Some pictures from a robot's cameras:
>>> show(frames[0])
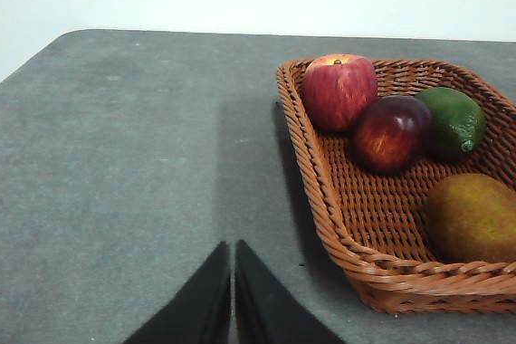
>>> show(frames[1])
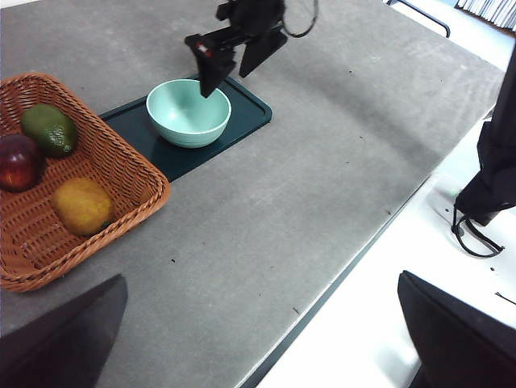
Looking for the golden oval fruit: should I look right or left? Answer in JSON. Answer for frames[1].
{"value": "left"}
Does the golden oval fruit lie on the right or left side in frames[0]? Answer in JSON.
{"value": "right"}
